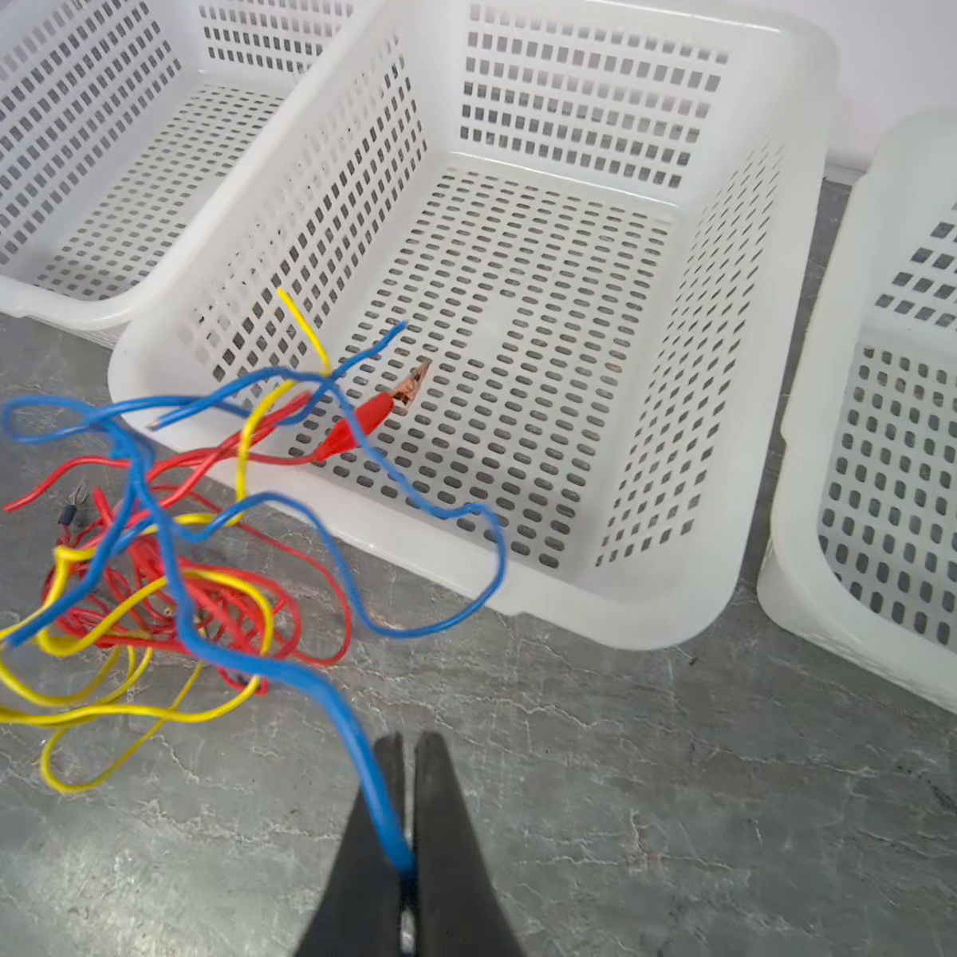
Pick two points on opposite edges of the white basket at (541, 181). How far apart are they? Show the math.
Real span: about 25.7 cm
Edges: (229, 224), (786, 350)
Span in the image = sqrt((786 - 229)^2 + (350 - 224)^2) = 571 px
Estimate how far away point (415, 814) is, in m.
0.074
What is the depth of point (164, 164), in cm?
44.6
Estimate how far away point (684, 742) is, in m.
0.250
